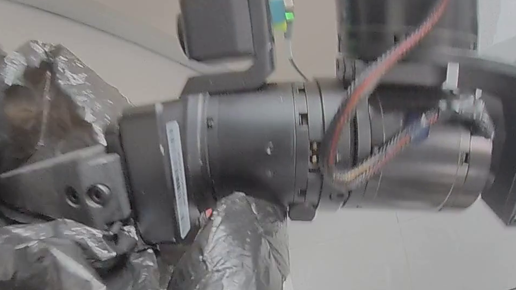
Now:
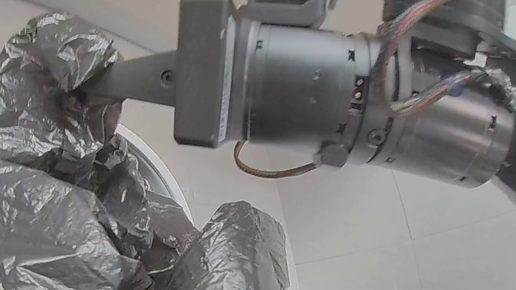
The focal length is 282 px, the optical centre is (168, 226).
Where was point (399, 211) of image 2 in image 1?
hidden
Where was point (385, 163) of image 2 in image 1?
moved
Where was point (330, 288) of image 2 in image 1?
[318, 269]
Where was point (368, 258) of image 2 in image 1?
[355, 240]
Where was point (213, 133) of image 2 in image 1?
moved
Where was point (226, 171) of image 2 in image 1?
hidden
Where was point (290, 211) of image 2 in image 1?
hidden
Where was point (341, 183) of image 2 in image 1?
hidden
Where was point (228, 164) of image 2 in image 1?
hidden
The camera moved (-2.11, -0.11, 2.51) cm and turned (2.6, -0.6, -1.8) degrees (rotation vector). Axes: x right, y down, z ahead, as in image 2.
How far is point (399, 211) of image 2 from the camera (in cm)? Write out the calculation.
Same point in image 1: hidden, so can't triangulate
Depth by eye ≈ 67.4 cm
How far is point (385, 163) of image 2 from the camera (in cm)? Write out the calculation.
Same point in image 1: it moved, so can't triangulate
Depth by eye ≈ 10.2 cm
